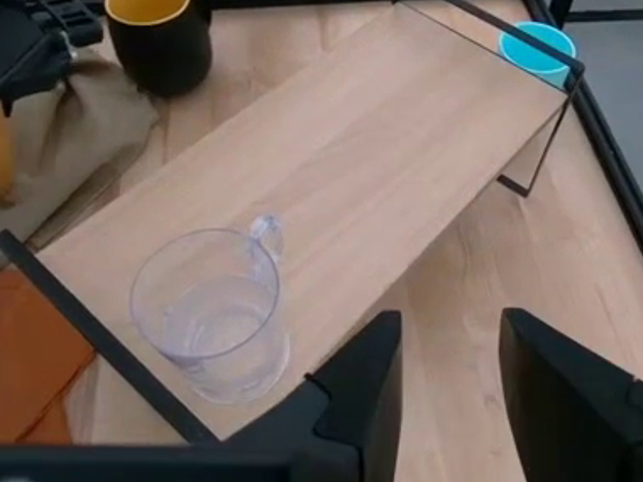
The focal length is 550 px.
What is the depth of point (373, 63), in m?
0.497
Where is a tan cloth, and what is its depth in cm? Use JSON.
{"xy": [80, 125], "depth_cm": 60.0}
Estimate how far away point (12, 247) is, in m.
0.337
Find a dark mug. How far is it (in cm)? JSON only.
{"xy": [159, 21], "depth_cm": 56.5}
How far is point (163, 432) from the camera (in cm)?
44.8
